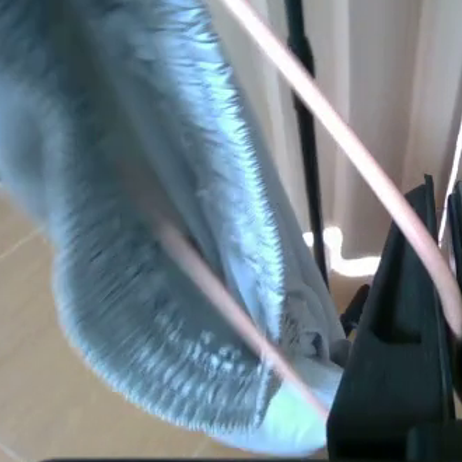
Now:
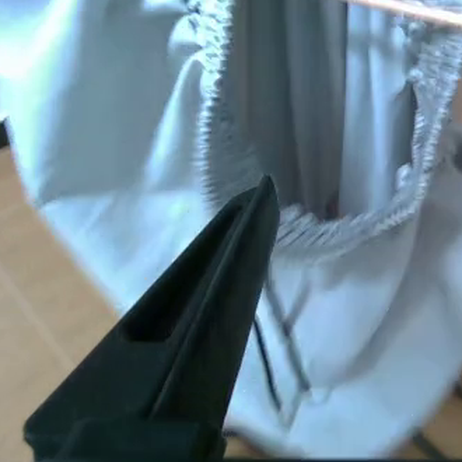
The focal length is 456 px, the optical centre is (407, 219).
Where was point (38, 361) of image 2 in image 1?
out of view
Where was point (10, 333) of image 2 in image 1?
out of view
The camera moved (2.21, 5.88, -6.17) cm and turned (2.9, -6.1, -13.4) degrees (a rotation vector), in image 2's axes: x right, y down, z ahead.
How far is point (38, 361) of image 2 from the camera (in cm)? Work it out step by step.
Match in image 1: out of view, so can't triangulate
Depth ~ 102.4 cm
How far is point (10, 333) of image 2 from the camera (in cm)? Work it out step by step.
Match in image 1: out of view, so can't triangulate
Depth ~ 105.3 cm
